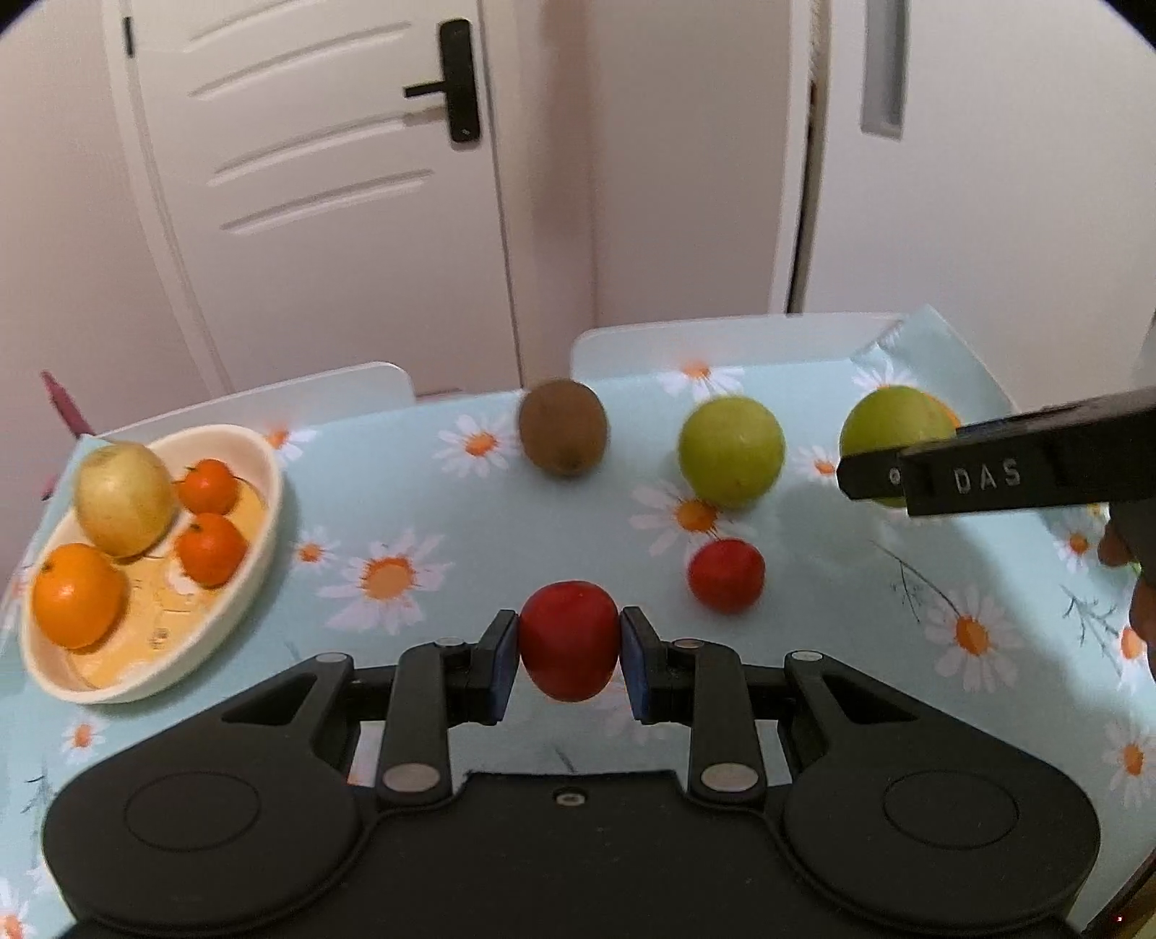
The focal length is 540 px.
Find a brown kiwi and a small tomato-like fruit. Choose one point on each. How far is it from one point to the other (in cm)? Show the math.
Brown kiwi: pixel (564, 427), depth ≈ 27.8 cm
Small tomato-like fruit: pixel (569, 641), depth ≈ 13.4 cm
Offset across the image ≈ 7.4 cm
Depth offset = 27.8 - 13.4 = 14.4 cm
Total distance = √(offset across the image² + depth offset²) = √(7.4² + 14.4²) = 16.2 cm
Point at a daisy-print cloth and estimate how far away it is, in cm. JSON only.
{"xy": [405, 492], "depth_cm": 29.1}
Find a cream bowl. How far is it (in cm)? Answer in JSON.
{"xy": [272, 506], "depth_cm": 23.6}
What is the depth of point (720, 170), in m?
0.43
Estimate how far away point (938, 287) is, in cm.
41.4
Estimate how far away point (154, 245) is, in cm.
85.2
